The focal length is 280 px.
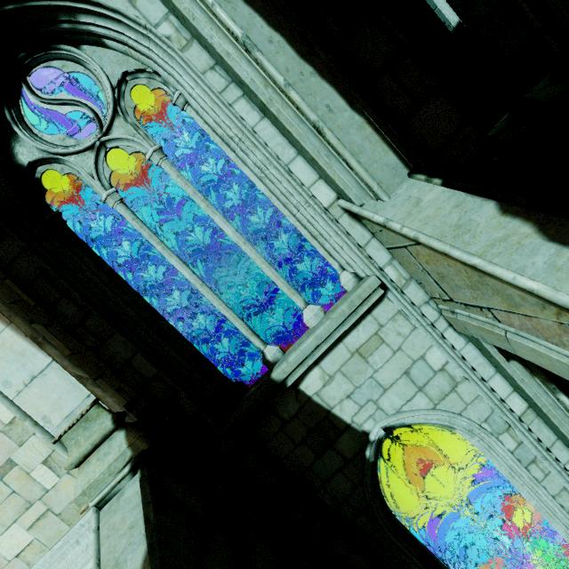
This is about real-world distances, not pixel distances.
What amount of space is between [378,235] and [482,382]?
2509 mm

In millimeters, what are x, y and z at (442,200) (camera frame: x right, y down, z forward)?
(1549, -825, 2793)

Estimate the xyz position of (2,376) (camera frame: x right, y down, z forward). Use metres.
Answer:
(-3.03, 0.99, 3.05)

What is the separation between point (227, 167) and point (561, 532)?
978 centimetres

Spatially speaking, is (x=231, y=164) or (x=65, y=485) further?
(x=231, y=164)

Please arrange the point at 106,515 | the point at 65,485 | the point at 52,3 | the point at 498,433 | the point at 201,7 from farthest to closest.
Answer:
1. the point at 498,433
2. the point at 65,485
3. the point at 52,3
4. the point at 201,7
5. the point at 106,515

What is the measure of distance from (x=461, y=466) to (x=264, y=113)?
39.0ft

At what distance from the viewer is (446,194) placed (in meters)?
2.81

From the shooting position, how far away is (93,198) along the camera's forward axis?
13.7 ft

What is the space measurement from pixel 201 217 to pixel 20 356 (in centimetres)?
849

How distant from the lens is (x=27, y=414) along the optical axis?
3086 mm

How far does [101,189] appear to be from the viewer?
3674 millimetres

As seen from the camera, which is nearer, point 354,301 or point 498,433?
point 354,301

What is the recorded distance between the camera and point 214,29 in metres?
3.07

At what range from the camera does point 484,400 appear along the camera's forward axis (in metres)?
4.08

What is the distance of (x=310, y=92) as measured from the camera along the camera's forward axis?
3.05 m

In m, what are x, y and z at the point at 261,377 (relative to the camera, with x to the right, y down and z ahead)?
(-0.32, 1.30, 3.97)

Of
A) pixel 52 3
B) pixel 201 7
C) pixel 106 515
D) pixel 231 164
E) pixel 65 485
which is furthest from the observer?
pixel 231 164

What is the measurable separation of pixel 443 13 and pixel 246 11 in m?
2.63

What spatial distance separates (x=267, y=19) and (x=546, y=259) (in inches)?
135

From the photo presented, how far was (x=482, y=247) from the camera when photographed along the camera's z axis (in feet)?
7.68

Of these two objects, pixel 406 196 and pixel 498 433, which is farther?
pixel 498 433

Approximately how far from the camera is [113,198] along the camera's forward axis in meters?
3.71
